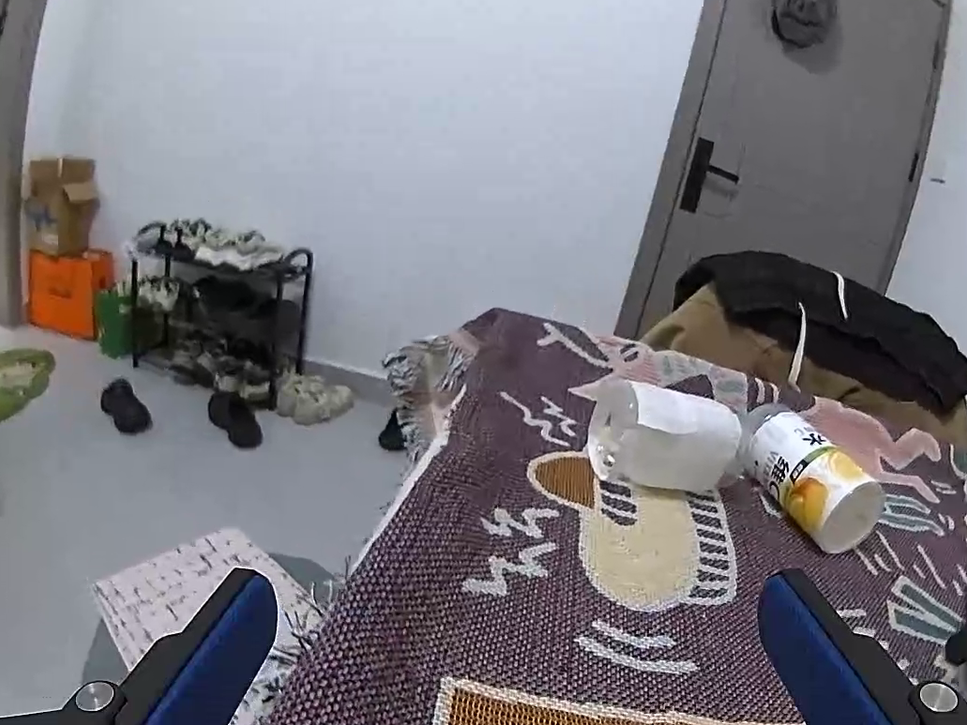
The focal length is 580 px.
true width of the paper roll at pixel x=651, y=434 (centimeters)	6.7
real length of the paper roll at pixel x=651, y=434 (centimeters)	10.6
distance from camera to the paper roll at pixel x=651, y=434 (centimeters)	36.8
